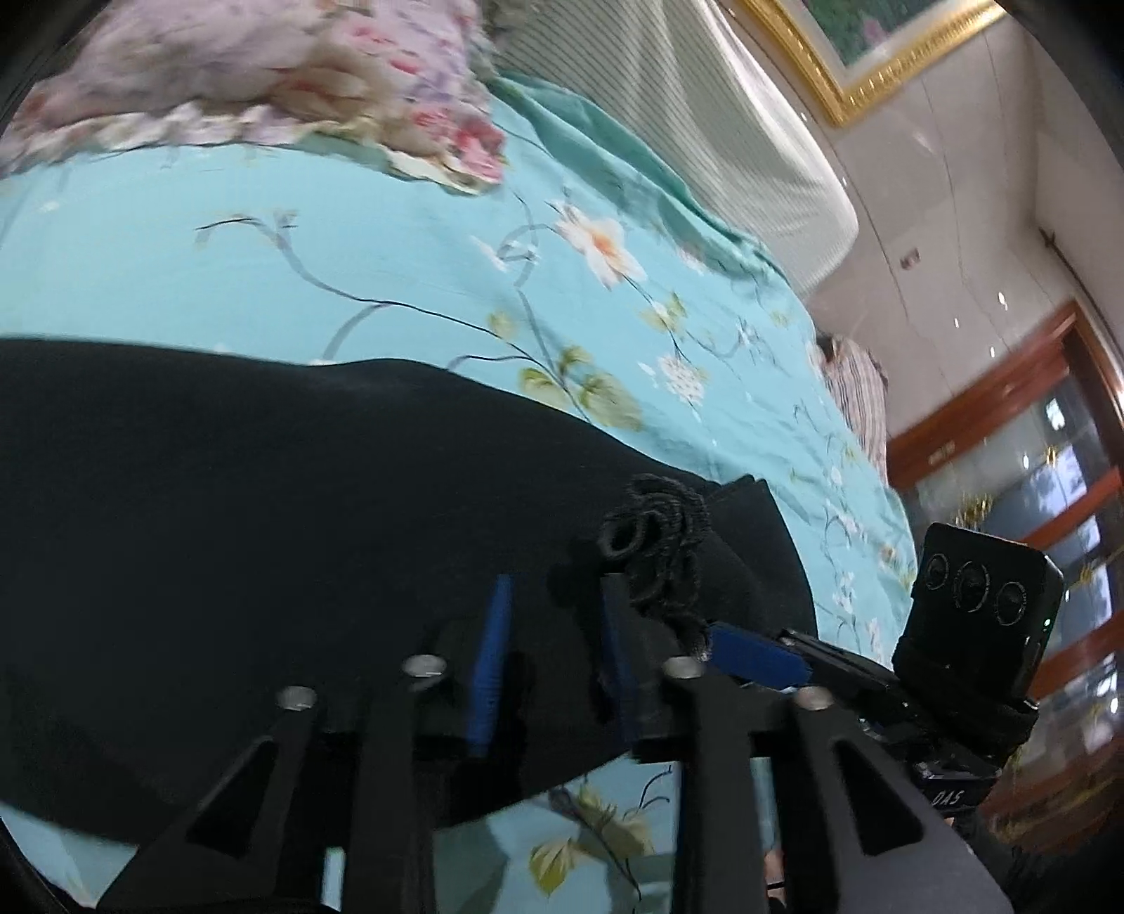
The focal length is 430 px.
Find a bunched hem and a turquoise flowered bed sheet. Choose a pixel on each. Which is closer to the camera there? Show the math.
Bunched hem: pixel (654, 535), depth ≈ 15.5 cm
Turquoise flowered bed sheet: pixel (352, 261), depth ≈ 18.8 cm
Depths: 15.5 < 18.8
Closer: bunched hem
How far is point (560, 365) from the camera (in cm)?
24.7
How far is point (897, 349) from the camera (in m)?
1.355
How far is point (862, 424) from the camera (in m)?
1.321
